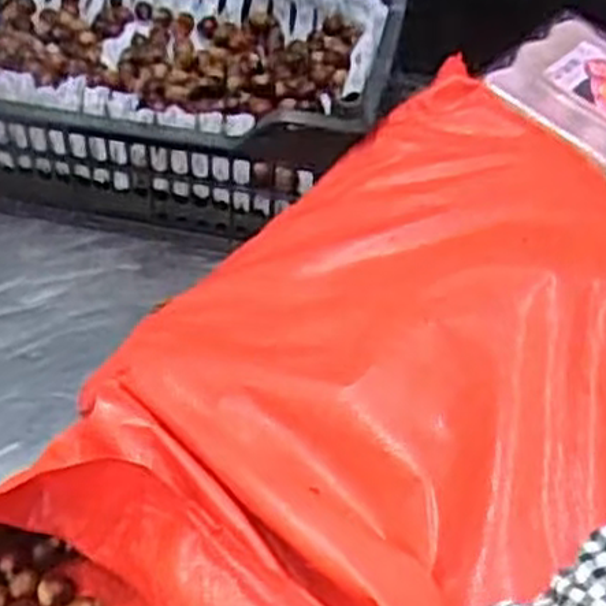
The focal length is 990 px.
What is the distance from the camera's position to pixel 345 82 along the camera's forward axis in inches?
36.20

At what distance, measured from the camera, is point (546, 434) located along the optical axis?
58.8 cm

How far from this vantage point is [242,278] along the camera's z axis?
2.308 feet

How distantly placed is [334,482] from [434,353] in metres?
0.104

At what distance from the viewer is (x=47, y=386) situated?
745 millimetres

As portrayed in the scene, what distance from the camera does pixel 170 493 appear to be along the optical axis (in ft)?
1.838

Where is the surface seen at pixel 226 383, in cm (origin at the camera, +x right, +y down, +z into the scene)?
(-4.8, 5.1, 61.7)

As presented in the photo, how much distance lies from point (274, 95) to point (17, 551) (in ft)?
1.535

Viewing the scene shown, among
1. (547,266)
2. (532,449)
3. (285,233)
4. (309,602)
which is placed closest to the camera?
(309,602)

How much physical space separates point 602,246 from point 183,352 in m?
0.285

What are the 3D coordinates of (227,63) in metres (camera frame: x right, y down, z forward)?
(-0.070, -0.222, 0.918)

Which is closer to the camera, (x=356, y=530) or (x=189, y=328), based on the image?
(x=356, y=530)

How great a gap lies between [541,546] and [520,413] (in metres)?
0.082

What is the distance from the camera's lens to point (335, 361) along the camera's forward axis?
2.016 ft

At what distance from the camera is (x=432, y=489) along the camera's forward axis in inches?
22.26

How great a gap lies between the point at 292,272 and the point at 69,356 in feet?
0.667

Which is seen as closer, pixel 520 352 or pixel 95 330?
pixel 520 352

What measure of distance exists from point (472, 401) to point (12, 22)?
24.20 inches

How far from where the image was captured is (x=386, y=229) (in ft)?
2.275

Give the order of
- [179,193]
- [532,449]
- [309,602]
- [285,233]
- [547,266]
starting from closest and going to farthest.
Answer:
[309,602] → [532,449] → [547,266] → [285,233] → [179,193]

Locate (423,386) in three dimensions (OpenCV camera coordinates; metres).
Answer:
(0.073, 0.051, 0.602)

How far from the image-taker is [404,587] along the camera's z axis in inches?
21.12

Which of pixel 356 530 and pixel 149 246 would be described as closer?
pixel 356 530
